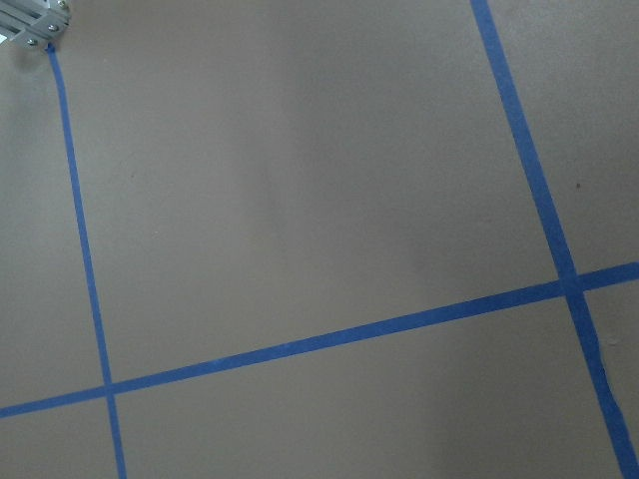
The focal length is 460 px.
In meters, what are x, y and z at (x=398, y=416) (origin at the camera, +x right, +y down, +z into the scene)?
(0.055, 0.123, 0.318)

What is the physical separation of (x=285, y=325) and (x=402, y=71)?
8.24 inches

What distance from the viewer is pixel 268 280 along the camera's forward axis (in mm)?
367

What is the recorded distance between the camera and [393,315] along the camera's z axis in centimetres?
32.4

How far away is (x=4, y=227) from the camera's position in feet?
1.658

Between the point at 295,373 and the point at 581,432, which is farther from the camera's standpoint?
the point at 295,373

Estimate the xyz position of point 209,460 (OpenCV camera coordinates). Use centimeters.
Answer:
(-9.1, 18.3, 37.8)

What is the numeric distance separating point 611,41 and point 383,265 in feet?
0.652

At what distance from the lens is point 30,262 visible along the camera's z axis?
484 mm

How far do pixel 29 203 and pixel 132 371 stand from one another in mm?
224

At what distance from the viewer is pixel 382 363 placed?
32.5 centimetres

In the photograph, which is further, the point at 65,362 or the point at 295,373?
the point at 65,362

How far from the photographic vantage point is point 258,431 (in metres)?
0.362

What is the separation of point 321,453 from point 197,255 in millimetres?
188

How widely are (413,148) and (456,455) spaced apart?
0.685 feet

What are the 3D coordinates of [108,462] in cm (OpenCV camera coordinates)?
(-19.5, 20.7, 42.3)

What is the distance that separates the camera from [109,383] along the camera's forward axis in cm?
42.9

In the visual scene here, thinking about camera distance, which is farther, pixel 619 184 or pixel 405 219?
pixel 405 219

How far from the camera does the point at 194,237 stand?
399 millimetres

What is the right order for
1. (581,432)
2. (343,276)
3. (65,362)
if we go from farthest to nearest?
1. (65,362)
2. (343,276)
3. (581,432)

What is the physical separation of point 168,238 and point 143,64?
16.9 cm

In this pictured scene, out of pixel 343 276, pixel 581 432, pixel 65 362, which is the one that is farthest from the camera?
pixel 65 362

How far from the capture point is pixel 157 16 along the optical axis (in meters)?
0.432
